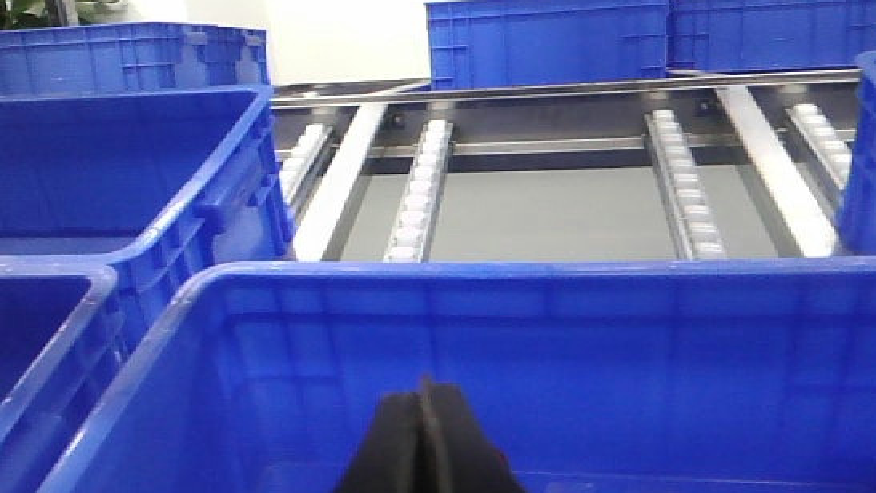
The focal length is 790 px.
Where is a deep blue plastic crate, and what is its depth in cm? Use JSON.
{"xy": [607, 34], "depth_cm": 143.0}
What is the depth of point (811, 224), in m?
0.73
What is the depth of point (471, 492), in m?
0.08
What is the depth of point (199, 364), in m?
0.46
